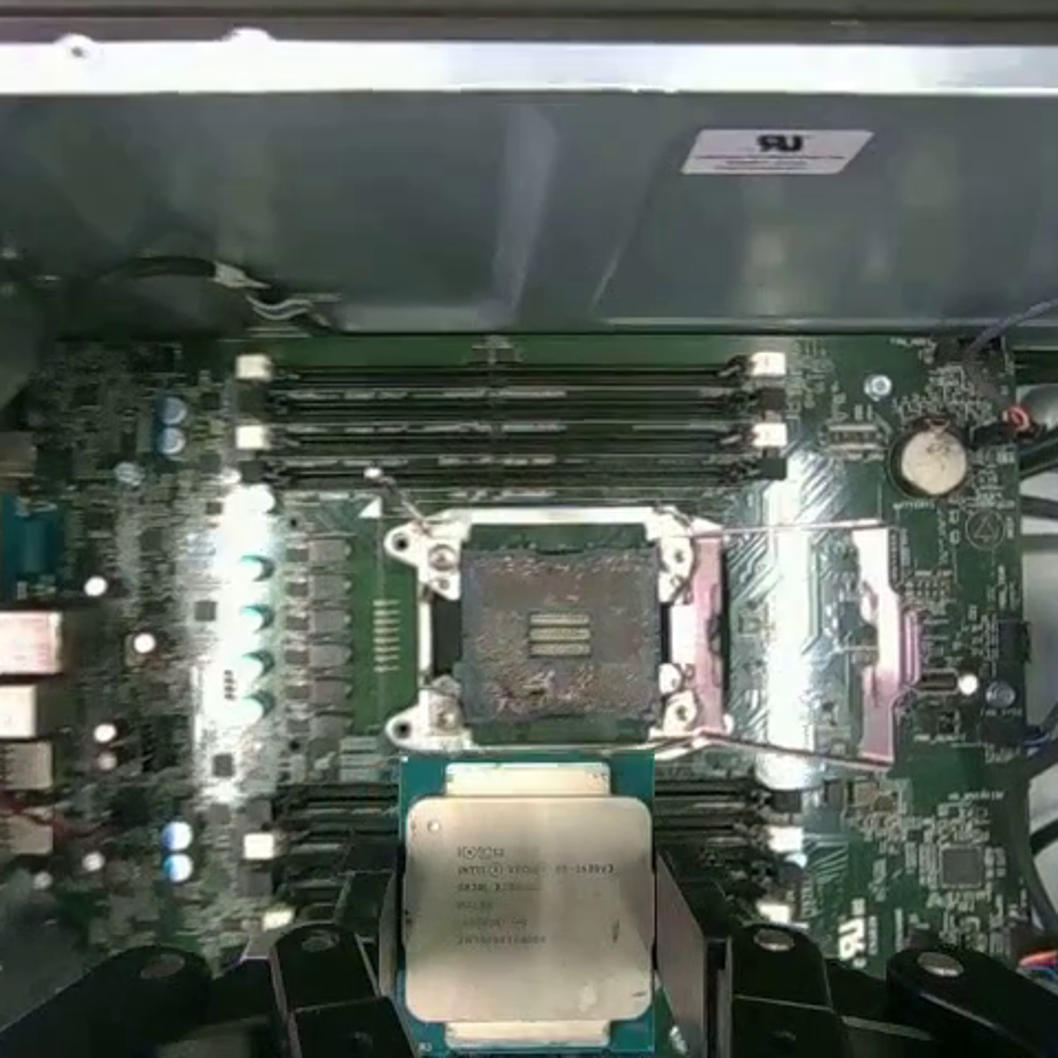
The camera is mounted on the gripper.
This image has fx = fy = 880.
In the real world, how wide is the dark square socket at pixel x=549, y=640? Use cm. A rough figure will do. About 6 cm.
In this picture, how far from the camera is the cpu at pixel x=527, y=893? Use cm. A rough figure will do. Roughly 15 cm.
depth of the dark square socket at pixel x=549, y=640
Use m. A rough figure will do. Somewhere near 0.26 m.
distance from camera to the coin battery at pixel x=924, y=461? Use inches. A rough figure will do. It's roughly 10 in from the lens.
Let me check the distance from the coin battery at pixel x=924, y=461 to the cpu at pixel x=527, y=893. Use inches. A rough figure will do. 7 in or so.
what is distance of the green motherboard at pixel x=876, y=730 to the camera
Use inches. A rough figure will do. It's roughly 10 in from the lens.
